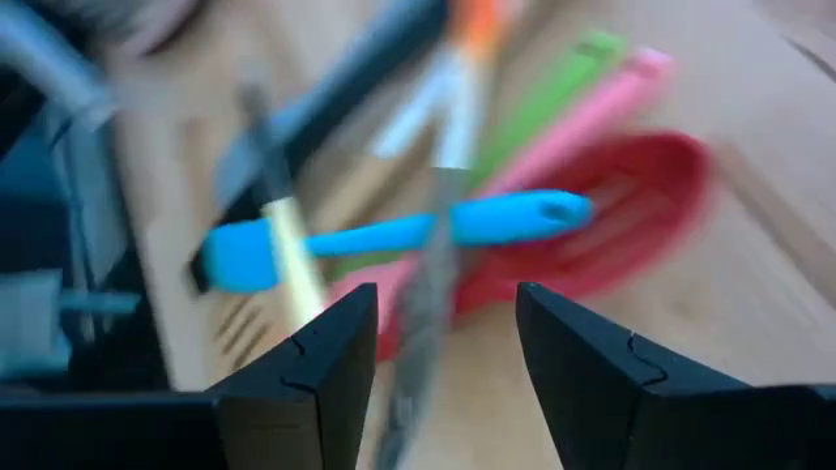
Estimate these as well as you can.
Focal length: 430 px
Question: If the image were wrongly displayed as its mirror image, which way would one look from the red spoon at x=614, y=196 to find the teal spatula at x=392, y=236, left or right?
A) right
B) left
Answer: A

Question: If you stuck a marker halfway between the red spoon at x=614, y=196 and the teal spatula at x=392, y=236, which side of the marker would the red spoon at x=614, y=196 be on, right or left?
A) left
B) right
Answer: B

